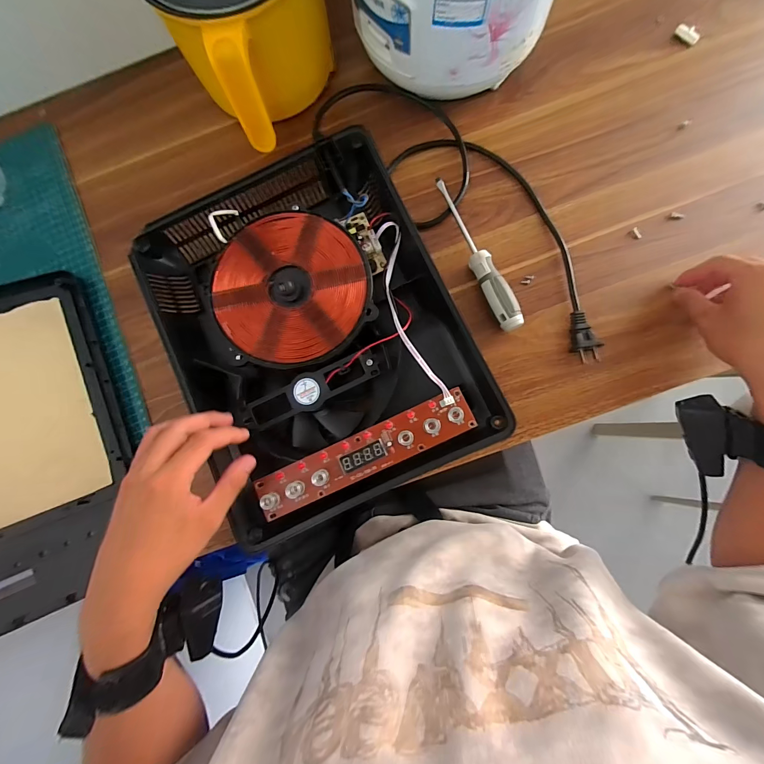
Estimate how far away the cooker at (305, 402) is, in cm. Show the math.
Edges: (230, 183), (379, 495)
Actual span parallel to the image plane: about 35.2 cm
Span in pixels = sqrt((379 - 230)^2 + (495 - 183)^2) = 346 px
Focal length: about 350 px
Distance = focal length * actual span / span in pixels = 350 * 35.2 / 346 = 35.6 cm
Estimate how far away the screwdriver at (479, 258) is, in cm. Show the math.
Edges: (439, 178), (516, 329)
Actual span parallel to the image plane: about 17.9 cm
Span in pixels = sqrt((516 - 439)^2 + (329 - 178)^2) = 169 px
Distance = focal length * actual span / span in pixels = 350 * 17.9 / 169 = 37.1 cm
